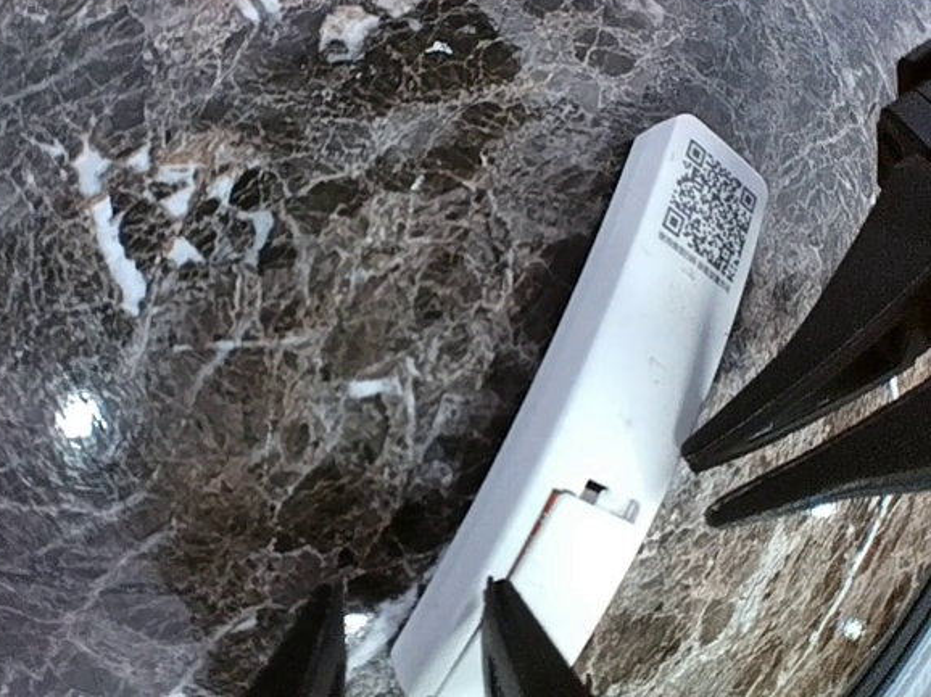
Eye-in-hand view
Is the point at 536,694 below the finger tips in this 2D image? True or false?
true

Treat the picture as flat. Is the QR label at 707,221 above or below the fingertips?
above

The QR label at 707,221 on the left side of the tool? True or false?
false

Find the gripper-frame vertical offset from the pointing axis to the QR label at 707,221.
6.0 cm up

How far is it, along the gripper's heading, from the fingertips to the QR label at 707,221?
about 4.9 cm

